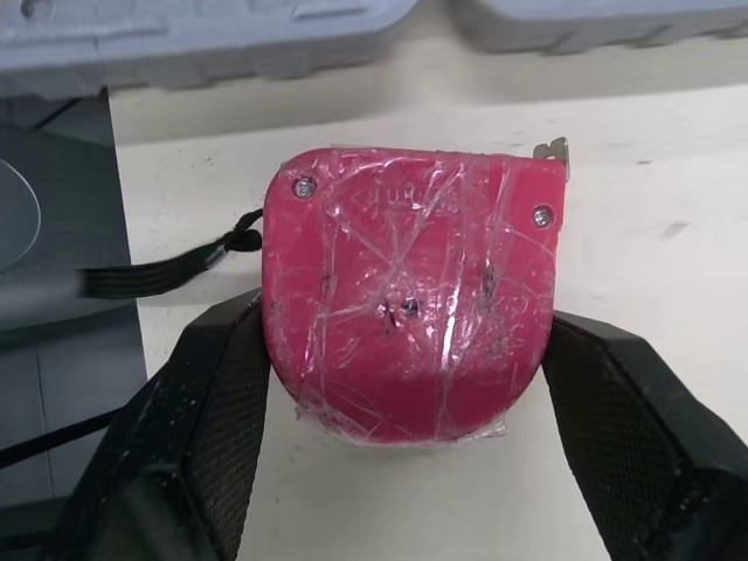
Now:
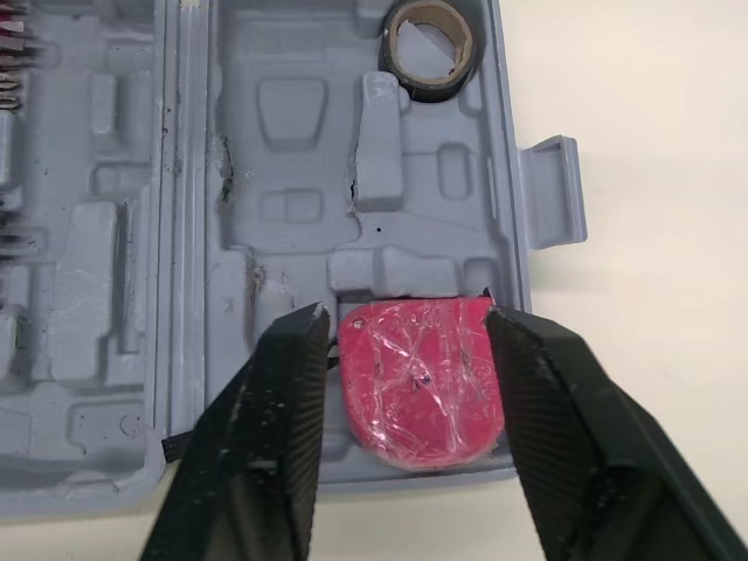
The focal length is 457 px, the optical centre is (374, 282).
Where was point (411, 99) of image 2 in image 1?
out of view
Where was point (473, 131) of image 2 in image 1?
out of view
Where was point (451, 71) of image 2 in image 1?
out of view
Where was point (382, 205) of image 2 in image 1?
out of view
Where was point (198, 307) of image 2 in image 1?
out of view
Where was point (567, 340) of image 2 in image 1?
on the gripper
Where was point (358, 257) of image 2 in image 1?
out of view
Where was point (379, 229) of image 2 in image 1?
out of view
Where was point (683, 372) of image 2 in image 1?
out of view
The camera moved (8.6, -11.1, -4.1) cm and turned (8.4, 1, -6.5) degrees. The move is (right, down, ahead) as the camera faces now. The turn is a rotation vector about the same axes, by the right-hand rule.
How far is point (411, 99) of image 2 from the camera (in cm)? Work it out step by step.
Match in image 1: out of view, so can't triangulate
Depth: about 18.9 cm
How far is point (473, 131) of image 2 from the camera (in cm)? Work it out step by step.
Match in image 1: out of view, so can't triangulate
Depth: about 19.1 cm
